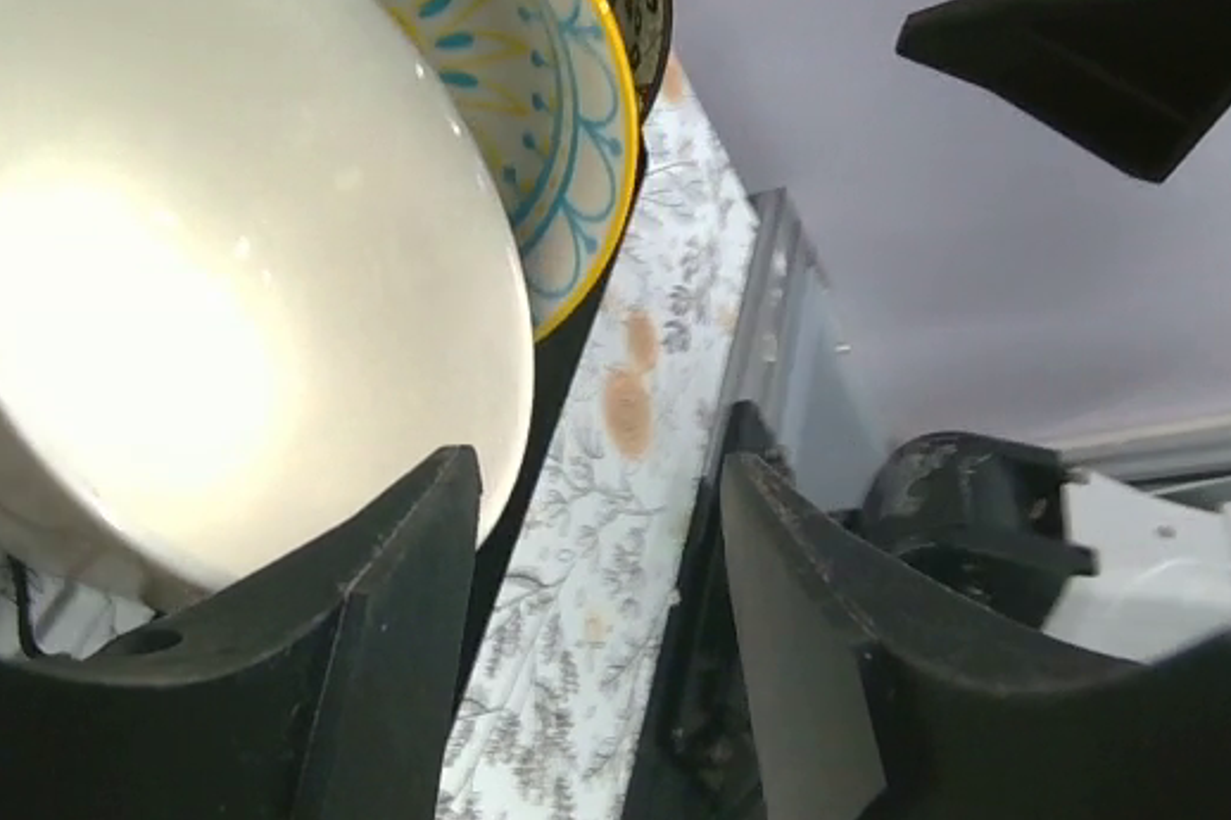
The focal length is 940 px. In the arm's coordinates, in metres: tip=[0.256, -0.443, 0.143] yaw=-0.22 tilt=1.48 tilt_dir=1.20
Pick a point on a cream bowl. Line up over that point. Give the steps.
Cream bowl: pixel (193, 288)
Spot straight below the gripper: (155, 577)
Gap right in the image: about -0.039 m, after correcting for the viewing angle (in raw pixels, the point is right of the landing spot)
Gap up in the image: about 0.034 m
Image right, in the arm's axes = (cos(yaw), sin(yaw)) = (cos(-0.22), sin(-0.22)) = (0.976, -0.218)
Image up, in the arm's axes = (-sin(yaw), cos(yaw)) = (0.218, 0.976)
Move = gap right * image right + gap up * image up = -0.039 * (0.976, -0.218) + 0.034 * (0.218, 0.976) = (-0.031, 0.042) m
Target = tip + move = (0.256, -0.443) + (-0.031, 0.042) = (0.225, -0.401) m
Distance to move = sqrt((-0.031)^2 + 0.042^2) = 0.052 m
Lined up already (within 0.02 m)? 0.052 >= 0.02, so no
